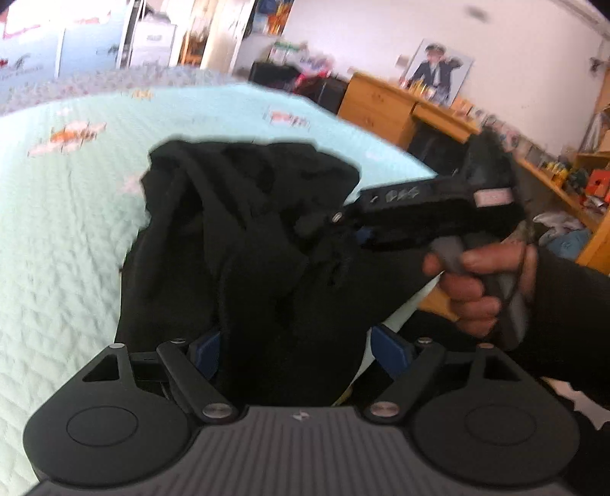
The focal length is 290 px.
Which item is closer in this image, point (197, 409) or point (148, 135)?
point (197, 409)

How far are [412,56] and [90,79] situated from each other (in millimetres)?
1889

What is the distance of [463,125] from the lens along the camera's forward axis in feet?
3.46

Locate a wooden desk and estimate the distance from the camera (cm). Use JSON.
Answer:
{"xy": [381, 103], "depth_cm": 130.0}

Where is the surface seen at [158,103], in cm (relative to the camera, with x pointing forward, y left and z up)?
(58.0, 36.1, 39.5)

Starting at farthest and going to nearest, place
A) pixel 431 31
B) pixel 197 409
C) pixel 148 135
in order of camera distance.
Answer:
pixel 431 31 → pixel 148 135 → pixel 197 409

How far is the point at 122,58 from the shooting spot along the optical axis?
4.894 feet

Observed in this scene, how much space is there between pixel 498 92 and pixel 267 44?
2027 millimetres

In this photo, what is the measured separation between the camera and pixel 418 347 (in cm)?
9.7

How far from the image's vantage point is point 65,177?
0.26 meters

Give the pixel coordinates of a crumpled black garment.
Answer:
[248,229]

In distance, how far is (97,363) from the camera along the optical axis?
72 millimetres

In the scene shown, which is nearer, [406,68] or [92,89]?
[92,89]

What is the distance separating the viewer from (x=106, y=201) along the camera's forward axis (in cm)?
25.4

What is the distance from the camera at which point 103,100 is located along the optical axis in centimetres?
53.5

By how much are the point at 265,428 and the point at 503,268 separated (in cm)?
19.1

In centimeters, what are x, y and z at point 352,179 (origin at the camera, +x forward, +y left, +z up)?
(40.6, -7.8, 11.8)

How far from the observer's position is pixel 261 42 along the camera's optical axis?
2.11 m

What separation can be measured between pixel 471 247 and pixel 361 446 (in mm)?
178
